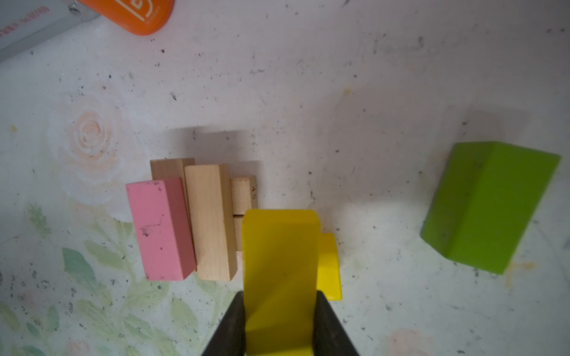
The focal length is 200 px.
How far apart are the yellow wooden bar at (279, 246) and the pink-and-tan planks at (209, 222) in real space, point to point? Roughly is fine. approximately 7 centimeters
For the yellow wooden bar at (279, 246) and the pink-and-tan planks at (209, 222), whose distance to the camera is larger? the pink-and-tan planks
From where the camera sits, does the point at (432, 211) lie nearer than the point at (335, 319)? no
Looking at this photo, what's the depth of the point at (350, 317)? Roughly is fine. approximately 16 centimeters
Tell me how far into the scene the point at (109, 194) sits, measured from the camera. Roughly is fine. approximately 18 centimeters
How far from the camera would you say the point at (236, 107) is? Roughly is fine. approximately 14 centimeters
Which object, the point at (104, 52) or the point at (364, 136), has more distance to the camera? the point at (104, 52)
